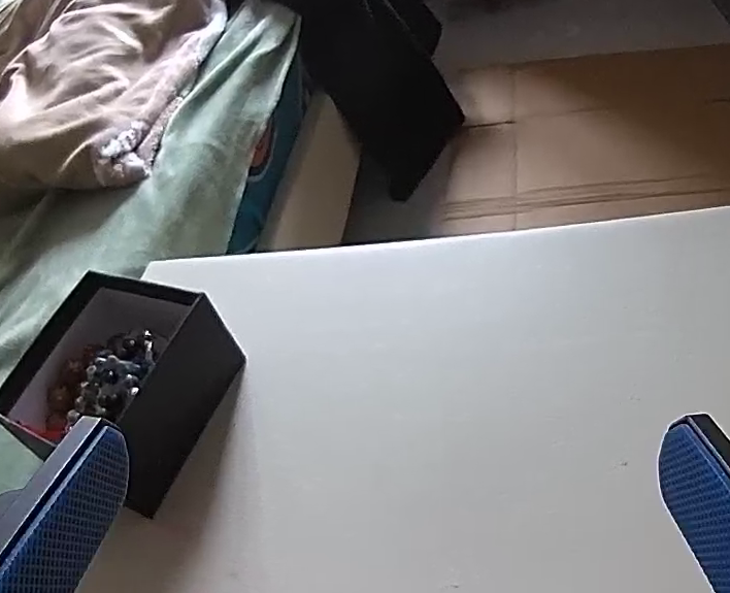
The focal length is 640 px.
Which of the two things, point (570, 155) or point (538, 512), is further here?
point (570, 155)

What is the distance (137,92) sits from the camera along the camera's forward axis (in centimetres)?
63.9

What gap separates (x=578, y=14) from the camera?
1.410 m

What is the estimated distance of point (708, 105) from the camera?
1.055 meters

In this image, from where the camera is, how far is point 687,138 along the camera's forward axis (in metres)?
1.014

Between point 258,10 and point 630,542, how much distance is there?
0.776 m

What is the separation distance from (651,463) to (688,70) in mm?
1175

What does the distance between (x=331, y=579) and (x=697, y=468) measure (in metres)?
0.214

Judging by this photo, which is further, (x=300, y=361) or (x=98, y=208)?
(x=98, y=208)

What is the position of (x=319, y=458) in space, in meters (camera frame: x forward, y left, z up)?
(0.315, 0.023, -0.082)

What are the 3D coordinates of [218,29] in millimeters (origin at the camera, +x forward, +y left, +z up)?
(729, 187, 330)

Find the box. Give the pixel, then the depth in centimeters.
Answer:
[165, 389], 31.4 centimeters

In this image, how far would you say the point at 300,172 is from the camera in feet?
2.675

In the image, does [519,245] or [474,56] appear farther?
[474,56]

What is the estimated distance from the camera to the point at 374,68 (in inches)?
38.51

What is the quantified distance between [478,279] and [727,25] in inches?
51.96

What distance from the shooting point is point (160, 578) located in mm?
288

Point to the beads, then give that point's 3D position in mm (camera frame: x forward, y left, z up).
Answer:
(108, 368), at (334, 143, -42)

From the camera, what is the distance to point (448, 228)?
104.8 centimetres
